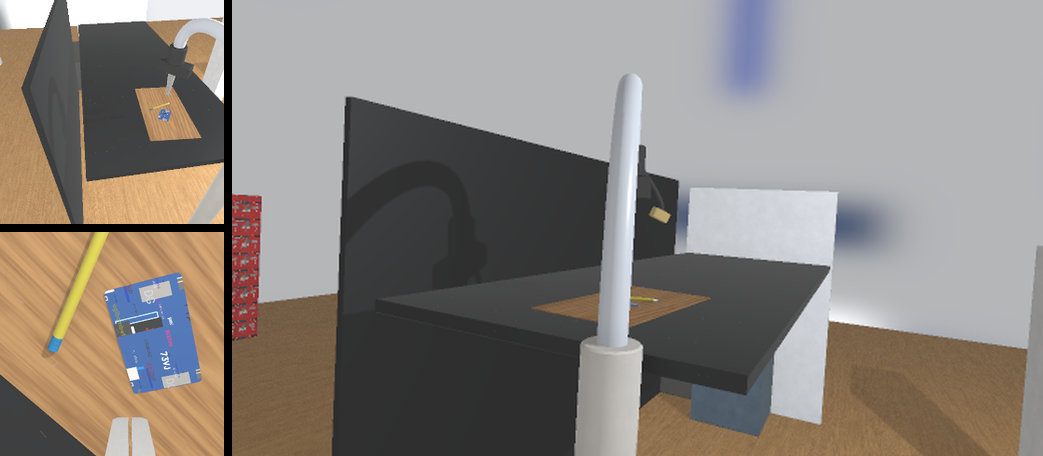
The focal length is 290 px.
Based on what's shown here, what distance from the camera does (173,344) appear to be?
210 millimetres

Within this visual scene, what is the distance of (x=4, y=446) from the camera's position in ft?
0.89

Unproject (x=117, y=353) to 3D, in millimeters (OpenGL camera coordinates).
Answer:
(4, -7, -218)

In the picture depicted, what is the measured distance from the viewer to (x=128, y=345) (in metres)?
0.21

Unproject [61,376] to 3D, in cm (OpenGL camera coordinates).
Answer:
(-4.0, -2.6, -23.1)

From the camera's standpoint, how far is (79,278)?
0.622ft

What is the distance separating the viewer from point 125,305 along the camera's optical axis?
202 mm

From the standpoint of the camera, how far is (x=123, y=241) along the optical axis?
0.18 metres

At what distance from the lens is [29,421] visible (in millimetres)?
255

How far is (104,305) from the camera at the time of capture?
0.20 meters

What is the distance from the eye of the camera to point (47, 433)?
25.9 cm
